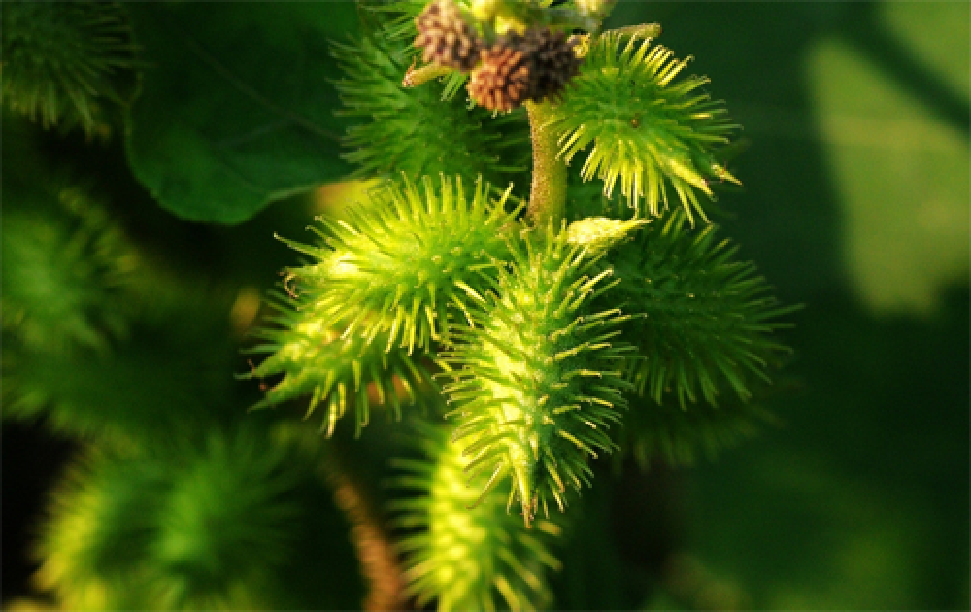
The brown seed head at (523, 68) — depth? Close to 0.105 meters.
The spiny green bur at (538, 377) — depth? Close to 0.112 meters.
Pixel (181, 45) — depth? Close to 0.158 meters.
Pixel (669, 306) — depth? Close to 0.122 meters.
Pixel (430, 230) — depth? Close to 0.118 meters.
